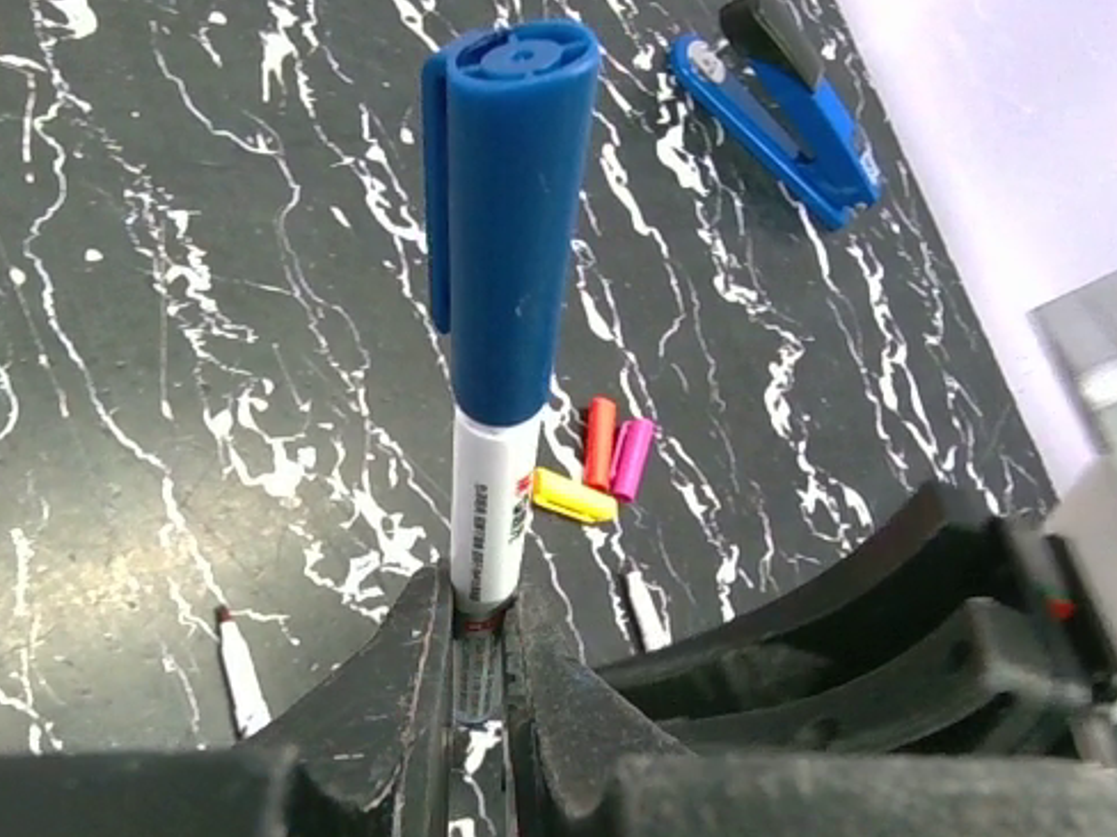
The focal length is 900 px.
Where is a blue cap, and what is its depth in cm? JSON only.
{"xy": [509, 94], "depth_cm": 6.6}
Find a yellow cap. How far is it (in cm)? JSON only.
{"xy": [559, 495], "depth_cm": 38.7}
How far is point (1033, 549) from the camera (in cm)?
18.9
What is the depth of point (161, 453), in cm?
31.2
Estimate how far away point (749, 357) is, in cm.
48.8
